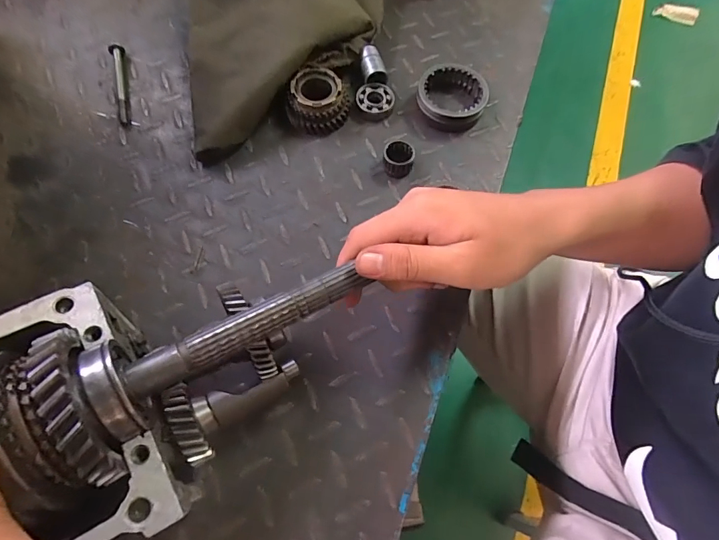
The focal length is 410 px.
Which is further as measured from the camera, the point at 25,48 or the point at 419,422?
the point at 25,48

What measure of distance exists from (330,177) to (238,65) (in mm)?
145

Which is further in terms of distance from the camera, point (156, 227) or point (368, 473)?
point (156, 227)

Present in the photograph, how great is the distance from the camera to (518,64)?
45.6 cm

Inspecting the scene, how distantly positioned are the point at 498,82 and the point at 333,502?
16.92 inches

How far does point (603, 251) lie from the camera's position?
12.34 inches

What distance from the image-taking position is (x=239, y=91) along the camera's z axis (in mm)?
381

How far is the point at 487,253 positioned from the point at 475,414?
789 mm

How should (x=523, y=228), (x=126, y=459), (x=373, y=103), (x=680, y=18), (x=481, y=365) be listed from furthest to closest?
(x=680, y=18) > (x=481, y=365) > (x=373, y=103) > (x=523, y=228) > (x=126, y=459)

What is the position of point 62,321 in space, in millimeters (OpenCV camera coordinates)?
(-163, 28, 224)

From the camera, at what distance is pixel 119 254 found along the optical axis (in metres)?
0.354

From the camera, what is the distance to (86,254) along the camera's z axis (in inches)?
13.78

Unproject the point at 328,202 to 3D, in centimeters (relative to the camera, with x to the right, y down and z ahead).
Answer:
(-2.9, -6.3, 38.3)

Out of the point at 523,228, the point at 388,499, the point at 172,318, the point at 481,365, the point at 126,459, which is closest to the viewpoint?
the point at 126,459

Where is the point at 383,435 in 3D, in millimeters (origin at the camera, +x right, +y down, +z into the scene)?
(18, 123, 302)

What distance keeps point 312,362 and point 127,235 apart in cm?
20.3

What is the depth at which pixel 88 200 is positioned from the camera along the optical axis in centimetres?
37.8

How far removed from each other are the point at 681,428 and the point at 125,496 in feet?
1.143

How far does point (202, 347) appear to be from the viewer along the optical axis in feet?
0.724

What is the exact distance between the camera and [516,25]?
18.99 inches

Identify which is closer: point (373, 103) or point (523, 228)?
point (523, 228)

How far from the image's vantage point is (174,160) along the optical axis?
1.300 ft

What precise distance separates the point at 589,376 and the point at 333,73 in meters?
0.414
